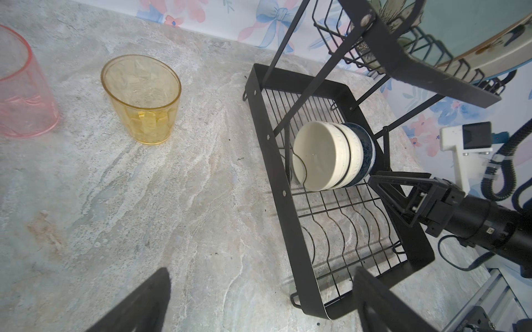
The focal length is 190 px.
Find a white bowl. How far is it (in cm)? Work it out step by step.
Location: (320, 142)
Edges: (319, 190), (322, 122)
Size in the image = √((322 - 319)² + (190 - 122)²) = 68 px
Physical size ≈ 10.5 cm
Depth = focal length × physical size / size in the image = 190 × 10.5 / 68 = 29.3 cm
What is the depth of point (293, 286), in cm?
28.7
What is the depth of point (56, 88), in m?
0.27
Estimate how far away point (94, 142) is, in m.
0.26
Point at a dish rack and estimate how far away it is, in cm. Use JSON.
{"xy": [342, 232], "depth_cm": 36.6}
